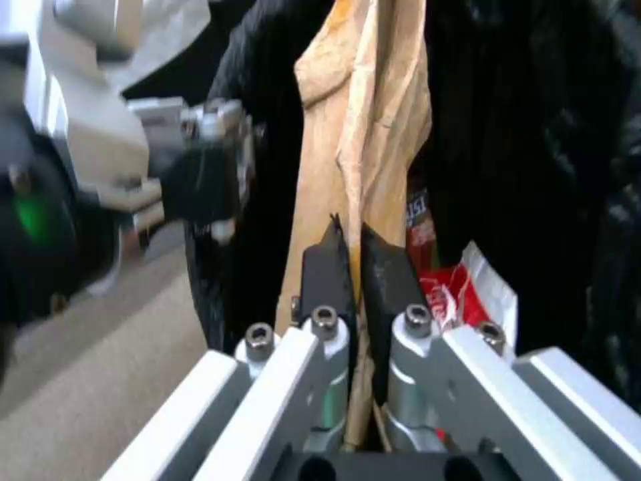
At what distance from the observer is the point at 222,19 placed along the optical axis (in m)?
0.544

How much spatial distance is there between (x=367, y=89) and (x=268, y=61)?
7.9 cm

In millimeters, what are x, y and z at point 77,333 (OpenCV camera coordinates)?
(-452, 128, 597)

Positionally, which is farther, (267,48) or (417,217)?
(417,217)

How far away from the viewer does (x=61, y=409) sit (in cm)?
51.8

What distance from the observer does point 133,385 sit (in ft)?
1.729

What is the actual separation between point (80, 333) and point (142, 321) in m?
0.118

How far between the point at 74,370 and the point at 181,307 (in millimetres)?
187

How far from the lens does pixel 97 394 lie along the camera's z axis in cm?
52.5

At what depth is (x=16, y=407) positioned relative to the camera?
53.0cm

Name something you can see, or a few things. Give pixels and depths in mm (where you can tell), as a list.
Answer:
- bin (535, 147)
- tan wrapper (364, 126): 133 mm
- red snack packet (461, 294)

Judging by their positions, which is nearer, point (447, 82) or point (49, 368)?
point (447, 82)

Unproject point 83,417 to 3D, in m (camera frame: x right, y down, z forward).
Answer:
(-0.375, 0.208, 0.507)

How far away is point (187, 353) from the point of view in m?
0.547

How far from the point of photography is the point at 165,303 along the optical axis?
610mm

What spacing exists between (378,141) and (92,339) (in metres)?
0.647

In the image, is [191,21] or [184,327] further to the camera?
[184,327]

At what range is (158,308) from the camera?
606 mm
